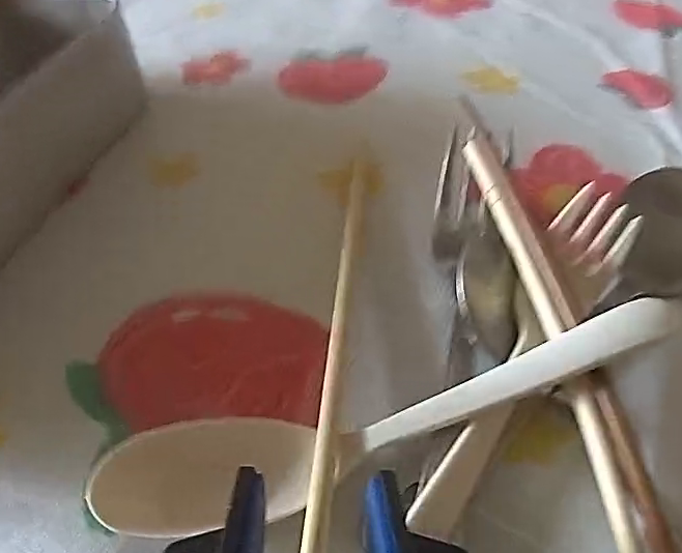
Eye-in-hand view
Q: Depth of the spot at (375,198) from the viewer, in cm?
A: 22.4cm
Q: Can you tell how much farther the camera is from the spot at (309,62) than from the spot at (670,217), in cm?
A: 11.0cm
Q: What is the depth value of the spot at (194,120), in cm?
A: 26.9cm
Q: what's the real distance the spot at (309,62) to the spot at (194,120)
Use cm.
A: 6.5cm
